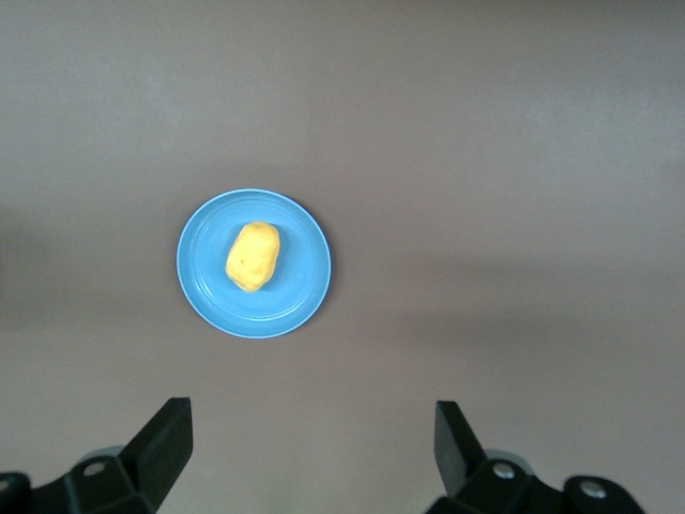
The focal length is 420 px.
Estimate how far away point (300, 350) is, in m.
0.577
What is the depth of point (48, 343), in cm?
57.3
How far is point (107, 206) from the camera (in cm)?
53.5
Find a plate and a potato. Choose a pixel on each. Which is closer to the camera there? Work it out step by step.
Plate: at (272, 311), depth ≈ 56.2 cm
Potato: at (250, 262), depth ≈ 50.5 cm
Depths: 50.5 < 56.2
Closer: potato
